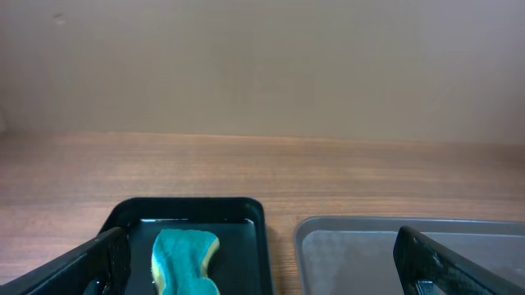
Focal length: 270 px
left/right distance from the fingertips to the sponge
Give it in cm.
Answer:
It's 8.4 cm to the left.
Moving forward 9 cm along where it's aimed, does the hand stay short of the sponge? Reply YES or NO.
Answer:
YES
